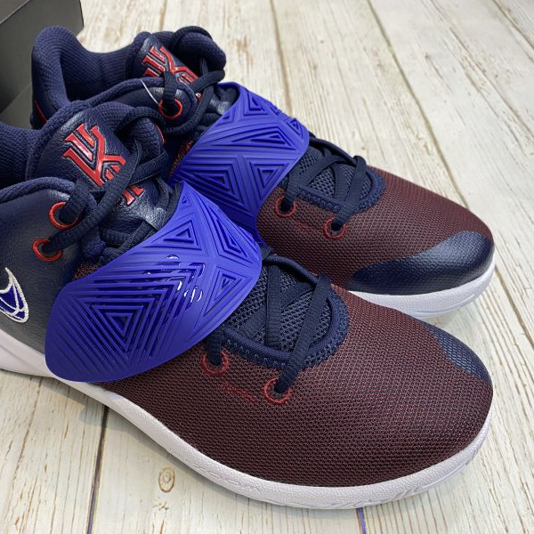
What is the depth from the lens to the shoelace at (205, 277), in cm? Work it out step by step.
Edge pixels: (57, 295), (332, 295)
Physical size across the view ≈ 11.5 cm
Size in pixels = 332 - 57 = 275 px
Focal length ≈ 530 px
Distance from the camera = focal length · physical size / size in pixels = 530 · 11.5 / 275 = 22.2 cm
